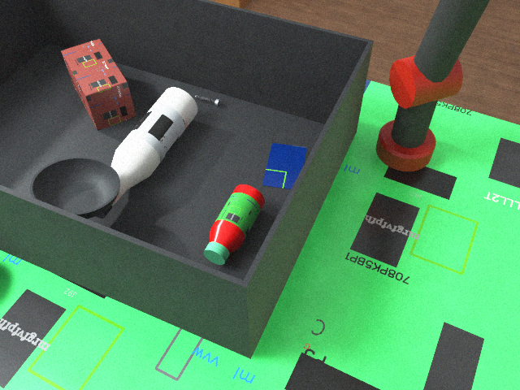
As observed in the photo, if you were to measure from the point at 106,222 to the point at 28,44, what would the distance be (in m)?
0.421

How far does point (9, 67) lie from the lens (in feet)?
2.979

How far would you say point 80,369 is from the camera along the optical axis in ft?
1.961

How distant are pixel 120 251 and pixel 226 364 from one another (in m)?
0.185

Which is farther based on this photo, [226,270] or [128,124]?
[128,124]

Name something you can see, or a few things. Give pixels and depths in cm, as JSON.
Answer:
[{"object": "bowl", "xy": [77, 185], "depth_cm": 69.7}]

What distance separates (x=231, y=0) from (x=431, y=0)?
3.316 feet

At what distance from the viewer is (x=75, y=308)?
645mm

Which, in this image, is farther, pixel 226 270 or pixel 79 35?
pixel 79 35

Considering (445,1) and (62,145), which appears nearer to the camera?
(445,1)

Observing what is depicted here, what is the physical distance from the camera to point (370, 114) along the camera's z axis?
854mm

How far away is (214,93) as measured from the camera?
886 mm

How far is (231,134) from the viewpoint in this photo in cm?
82.4

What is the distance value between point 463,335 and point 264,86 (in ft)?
1.516

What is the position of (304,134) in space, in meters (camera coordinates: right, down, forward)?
(0.069, -0.095, 0.823)

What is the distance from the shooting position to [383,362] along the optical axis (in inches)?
23.58

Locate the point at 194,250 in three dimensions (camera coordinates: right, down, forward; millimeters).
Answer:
(-86, 73, 692)

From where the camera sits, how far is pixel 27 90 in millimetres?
894
